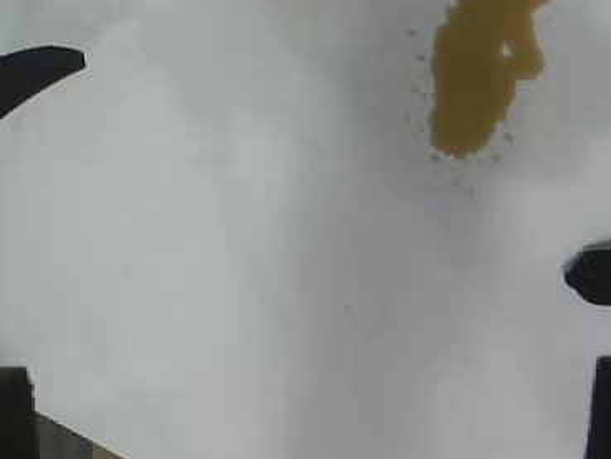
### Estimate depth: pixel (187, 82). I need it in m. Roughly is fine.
It's about 0.36m away.

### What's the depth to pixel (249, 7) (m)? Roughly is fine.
About 0.34m.

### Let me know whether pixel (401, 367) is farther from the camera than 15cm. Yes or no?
yes

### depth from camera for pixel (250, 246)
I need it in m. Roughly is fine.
The camera is 0.36m from pixel (250, 246).

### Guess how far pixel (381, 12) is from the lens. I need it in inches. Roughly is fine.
Pixel (381, 12) sits about 12in away.

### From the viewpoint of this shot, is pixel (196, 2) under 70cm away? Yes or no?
yes

